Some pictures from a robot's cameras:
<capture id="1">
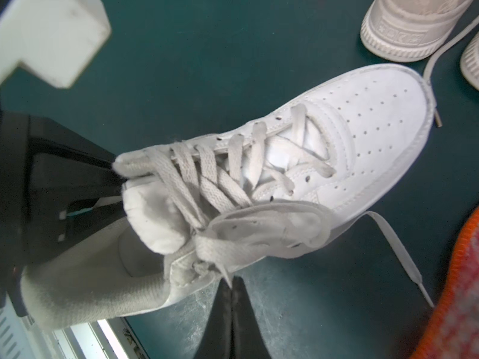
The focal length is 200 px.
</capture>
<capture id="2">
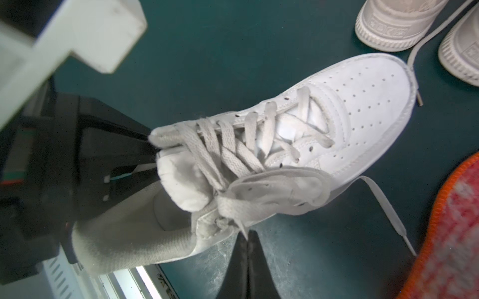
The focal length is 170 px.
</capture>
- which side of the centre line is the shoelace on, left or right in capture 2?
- Right.
